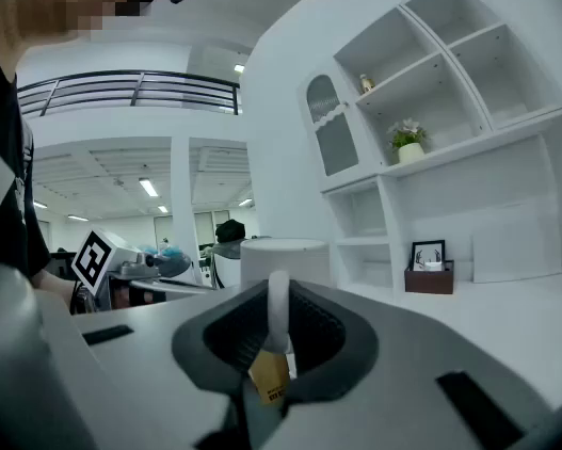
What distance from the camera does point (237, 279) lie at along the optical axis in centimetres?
109.5

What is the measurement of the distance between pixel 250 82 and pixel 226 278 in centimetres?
254.0

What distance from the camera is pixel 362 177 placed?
0.57 meters

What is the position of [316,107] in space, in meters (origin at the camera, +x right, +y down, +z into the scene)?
(0.178, -0.587, 0.670)

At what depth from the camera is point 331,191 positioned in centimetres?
72.4

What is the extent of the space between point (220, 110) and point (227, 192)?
2.59m

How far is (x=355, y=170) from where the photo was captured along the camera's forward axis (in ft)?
1.91

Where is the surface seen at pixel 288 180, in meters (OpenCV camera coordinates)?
(0.067, -0.393, 1.391)

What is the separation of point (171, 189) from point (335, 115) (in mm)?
1706

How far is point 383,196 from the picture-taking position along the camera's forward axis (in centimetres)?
53.0

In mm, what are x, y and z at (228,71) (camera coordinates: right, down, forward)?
(-981, -2764, 2099)

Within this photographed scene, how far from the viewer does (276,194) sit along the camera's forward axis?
1584 mm

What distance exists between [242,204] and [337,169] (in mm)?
4132

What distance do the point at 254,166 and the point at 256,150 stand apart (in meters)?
0.21

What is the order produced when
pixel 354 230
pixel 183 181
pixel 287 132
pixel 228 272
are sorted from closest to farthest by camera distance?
1. pixel 354 230
2. pixel 228 272
3. pixel 287 132
4. pixel 183 181

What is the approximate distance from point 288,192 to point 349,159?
0.84 metres

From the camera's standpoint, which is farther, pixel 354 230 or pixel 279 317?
pixel 354 230

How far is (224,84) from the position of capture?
2103 mm

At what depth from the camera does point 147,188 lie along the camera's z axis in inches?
106.65

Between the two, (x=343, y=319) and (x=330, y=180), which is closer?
(x=343, y=319)

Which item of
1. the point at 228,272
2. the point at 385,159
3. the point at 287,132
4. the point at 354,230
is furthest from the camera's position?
the point at 287,132

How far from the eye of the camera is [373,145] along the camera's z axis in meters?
0.53
